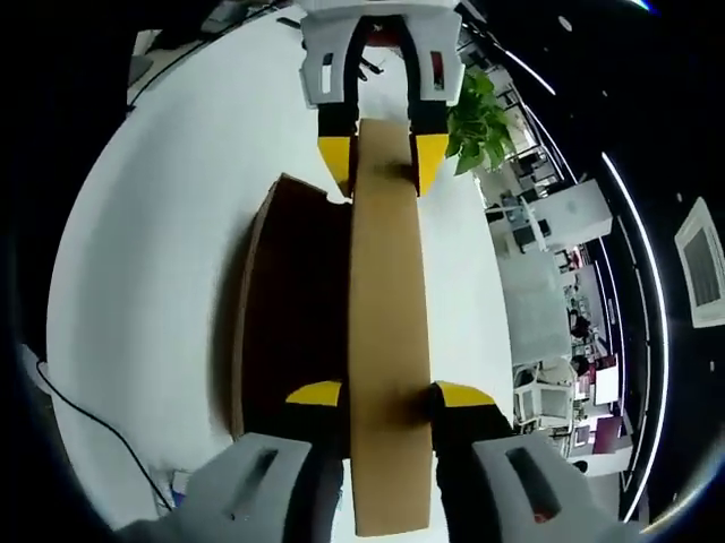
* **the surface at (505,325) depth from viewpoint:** 79.8 cm
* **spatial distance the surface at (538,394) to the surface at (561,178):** 467.2 cm
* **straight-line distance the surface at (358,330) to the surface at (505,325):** 85.8 cm
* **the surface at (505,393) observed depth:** 67.7 cm
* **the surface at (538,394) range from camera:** 161.9 cm
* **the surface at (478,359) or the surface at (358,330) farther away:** the surface at (478,359)
